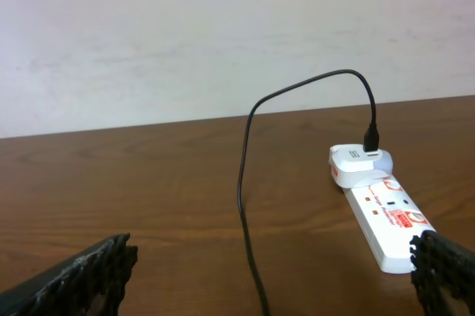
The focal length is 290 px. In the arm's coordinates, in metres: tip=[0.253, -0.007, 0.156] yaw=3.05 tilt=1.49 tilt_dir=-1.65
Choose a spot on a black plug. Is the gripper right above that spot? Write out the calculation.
Black plug: pixel (371, 134)
Spot straight below the gripper: below the picture
Gap right in the picture ≈ 0.113 m
Gap up in the picture ≈ 0.241 m
Picture right, in the arm's axes = (cos(yaw), sin(yaw)) = (cos(3.05), sin(3.05)) = (-0.996, 0.091)
Picture up, in the arm's axes = (-sin(yaw), cos(yaw)) = (-0.091, -0.996)
Move = gap right · picture right + gap up · picture up = 0.113 · (-0.996, 0.091) + 0.241 · (-0.091, -0.996) = (-0.134, -0.230) m
Goal = tip + move = (0.253, -0.007) + (-0.134, -0.230) = (0.119, -0.237) m
Distance to move = √((-0.134)² + (-0.230)²) = 0.266 m
Lined up (within 0.02 m)? 0.266 ≥ 0.02, so no
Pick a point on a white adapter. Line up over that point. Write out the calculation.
White adapter: pixel (390, 219)
Spot straight below the gripper: below the picture
Gap right in the picture ≈ 0.110 m
Gap up in the picture ≈ 0.155 m
Picture right, in the arm's axes = (cos(yaw), sin(yaw)) = (cos(3.05), sin(3.05)) = (-0.996, 0.091)
Picture up, in the arm's axes = (-sin(yaw), cos(yaw)) = (-0.091, -0.996)
Move = gap right · picture right + gap up · picture up = 0.110 · (-0.996, 0.091) + 0.155 · (-0.091, -0.996) = (-0.124, -0.144) m
Goal = tip + move = (0.253, -0.007) + (-0.124, -0.144) = (0.129, -0.151) m
Distance to move = √((-0.124)² + (-0.144)²) = 0.190 m
Lined up before moving (within 0.02 m)? 0.190 ≥ 0.02, so no
